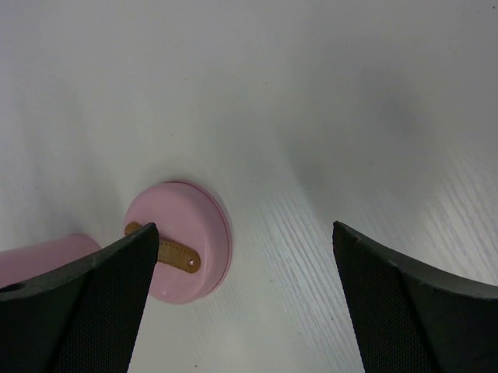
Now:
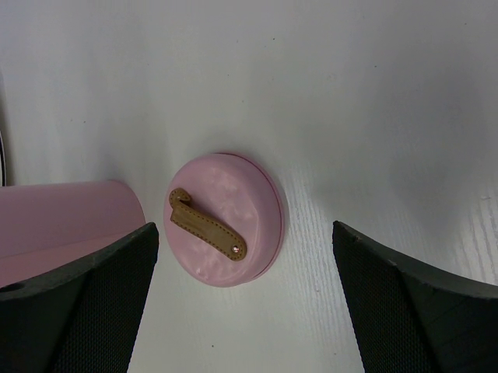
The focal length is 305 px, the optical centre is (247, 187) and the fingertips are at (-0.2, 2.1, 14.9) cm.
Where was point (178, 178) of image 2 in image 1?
[130, 212]
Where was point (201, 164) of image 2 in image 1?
[148, 195]
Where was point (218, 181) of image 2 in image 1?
[166, 206]
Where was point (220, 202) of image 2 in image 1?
[171, 224]
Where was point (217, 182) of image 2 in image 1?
[165, 207]
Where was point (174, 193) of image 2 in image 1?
[128, 227]
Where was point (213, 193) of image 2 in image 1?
[164, 218]
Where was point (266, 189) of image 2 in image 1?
[210, 207]
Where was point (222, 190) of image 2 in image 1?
[171, 214]
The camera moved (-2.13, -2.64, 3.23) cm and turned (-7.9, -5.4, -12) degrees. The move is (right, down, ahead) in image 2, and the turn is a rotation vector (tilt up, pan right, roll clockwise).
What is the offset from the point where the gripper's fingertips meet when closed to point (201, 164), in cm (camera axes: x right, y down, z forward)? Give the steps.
Match in image 1: (148, 195)
Lens distortion: small
Without the rotation = (148, 195) rotated by (7.9, 5.4, 12) degrees = (183, 136)
Disparity in y = 136 - 164 = -28 px
Pixels from centre = 136 - 187 = -51 px
Depth = (focal length * move down - pixels from centre * move ahead) / disparity = (305 * (-2.64) - (-51) * 3.23) / (-28) = (-805.2 - (-164.73)) / (-28) = -640.47 / (-28) = 22.9 cm
Right of the camera = (x - centre x) * depth / focal length = (201 - 247) * 22.9 / 305 = -3.5 cm
Down from the camera = (y - centre y) * depth / focal length = (164 - 187) * 22.9 / 305 = -1.7 cm
Offset = (right, down, depth) - fingertips = (-3.5, -1.7, 22.9) - (-0.2, 2.1, 14.9) = (-3.3, -3.8, 8.0) cm
Between the fingers? no
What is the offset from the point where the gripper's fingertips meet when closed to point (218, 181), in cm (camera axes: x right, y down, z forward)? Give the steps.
Match in image 1: (166, 206)
Lens distortion: small
Without the rotation = (166, 206) rotated by (7.9, 5.4, 12) degrees = (198, 150)
Disparity in y = 150 - 181 = -31 px
Pixels from centre = 150 - 187 = -37 px
Depth = (focal length * move down - pixels from centre * move ahead) / disparity = (305 * (-2.64) - (-37) * 3.23) / (-31) = (-805.2 - (-119.51)) / (-31) = -685.69 / (-31) = 22.1 cm
Right of the camera = (x - centre x) * depth / focal length = (218 - 247) * 22.1 / 305 = -2.1 cm
Down from the camera = (y - centre y) * depth / focal length = (181 - 187) * 22.1 / 305 = -0.4 cm
Offset = (right, down, depth) - fingertips = (-2.1, -0.4, 22.1) - (-0.2, 2.1, 14.9) = (-1.9, -2.5, 7.2) cm
Between the fingers? no
